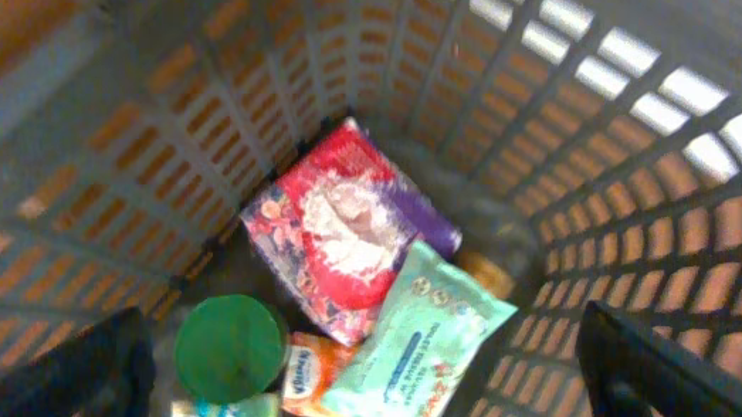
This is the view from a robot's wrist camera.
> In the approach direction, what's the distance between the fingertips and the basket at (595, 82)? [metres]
0.184
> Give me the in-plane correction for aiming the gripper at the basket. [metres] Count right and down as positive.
0.128, -0.002
